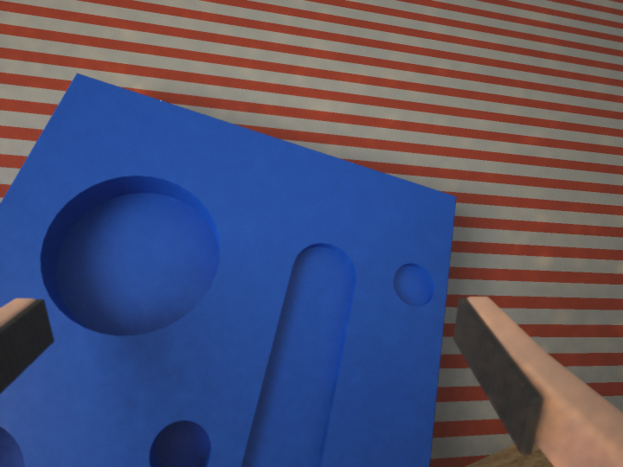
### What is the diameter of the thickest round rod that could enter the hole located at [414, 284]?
0.016 meters

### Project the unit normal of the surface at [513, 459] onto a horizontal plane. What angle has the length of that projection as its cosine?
0 deg

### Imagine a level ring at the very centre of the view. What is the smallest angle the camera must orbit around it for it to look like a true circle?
23 deg

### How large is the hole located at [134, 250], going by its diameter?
0.054 meters

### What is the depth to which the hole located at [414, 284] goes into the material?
0.003 meters

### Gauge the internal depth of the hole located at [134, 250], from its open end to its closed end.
0.014 meters

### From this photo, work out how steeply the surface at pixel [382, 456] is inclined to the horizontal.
0 deg

